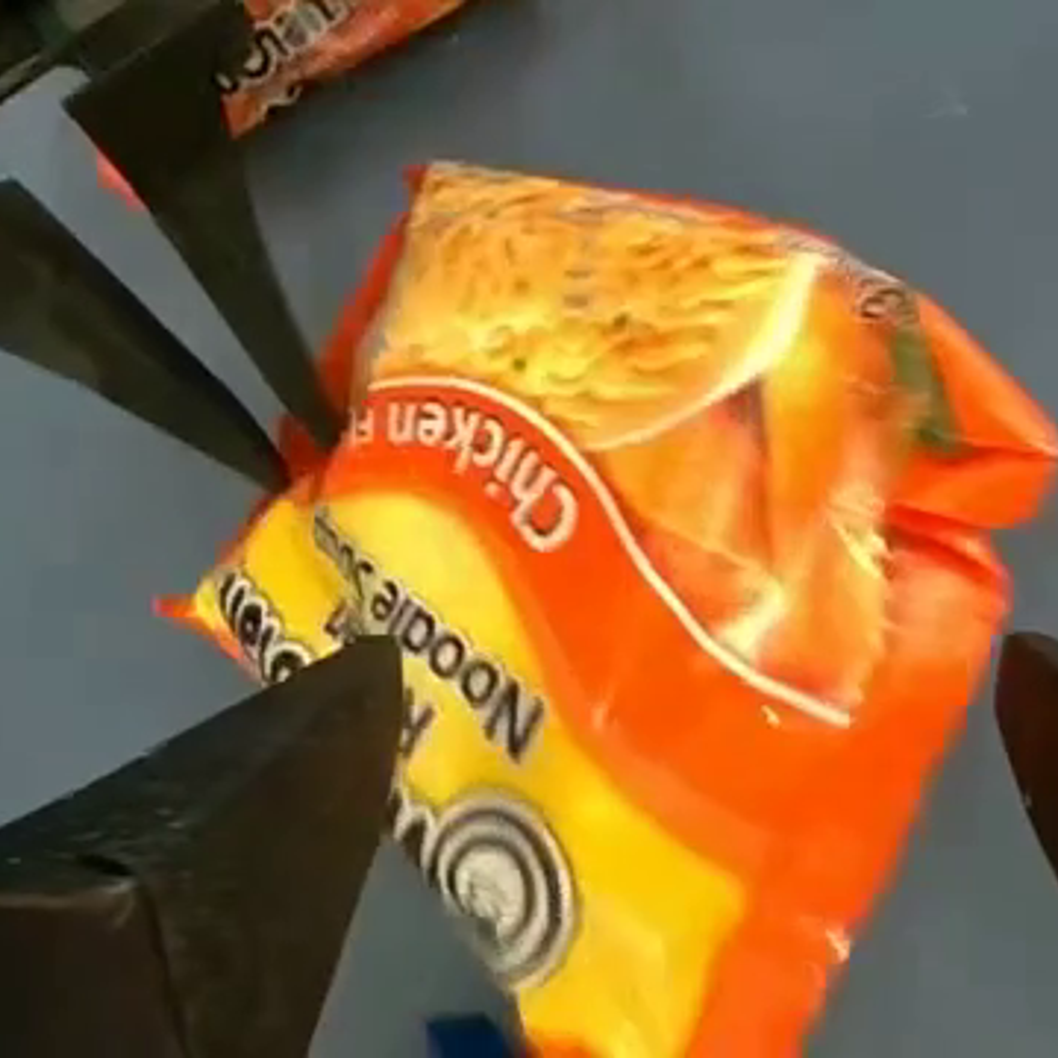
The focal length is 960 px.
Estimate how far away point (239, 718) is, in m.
0.082
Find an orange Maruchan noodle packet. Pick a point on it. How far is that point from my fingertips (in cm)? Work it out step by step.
Where the fingertips would meet: pixel (726, 688), depth ≈ 10.9 cm
Orange Maruchan noodle packet: pixel (686, 456), depth ≈ 11.7 cm
Forward = object depth - fingertip depth = 11.7 - 10.9 = 0.8 cm
Right of the fingertips ≈ -0.4 cm
Down from the fingertips ≈ -2.7 cm
Straight-line distance = √(forward² + right² + down²) = √(0.8² + (-0.4)² + (-2.7)²) = 2.8 cm
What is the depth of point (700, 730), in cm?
11.1
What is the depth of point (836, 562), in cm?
11.3
